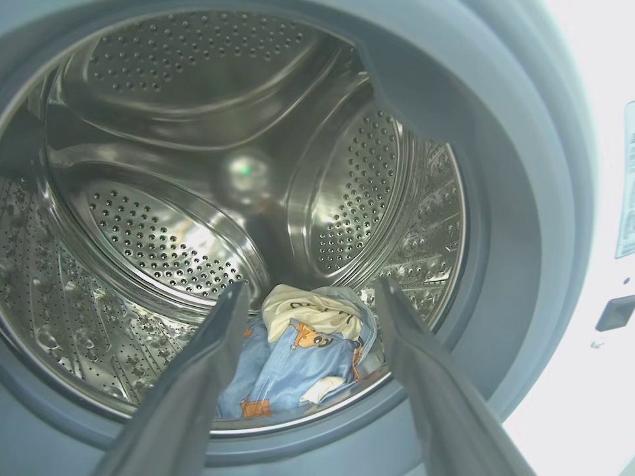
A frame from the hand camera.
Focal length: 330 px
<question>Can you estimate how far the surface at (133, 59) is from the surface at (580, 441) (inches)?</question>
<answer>21.1 inches.</answer>
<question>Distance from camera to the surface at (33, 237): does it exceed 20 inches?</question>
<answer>No.</answer>
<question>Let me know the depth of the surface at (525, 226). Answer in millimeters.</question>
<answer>150 millimeters.</answer>
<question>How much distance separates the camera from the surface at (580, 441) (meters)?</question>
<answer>0.219 meters.</answer>
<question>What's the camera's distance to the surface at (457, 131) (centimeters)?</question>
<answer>13.6 centimeters.</answer>
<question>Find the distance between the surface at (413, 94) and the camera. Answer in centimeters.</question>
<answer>12.1 centimeters.</answer>
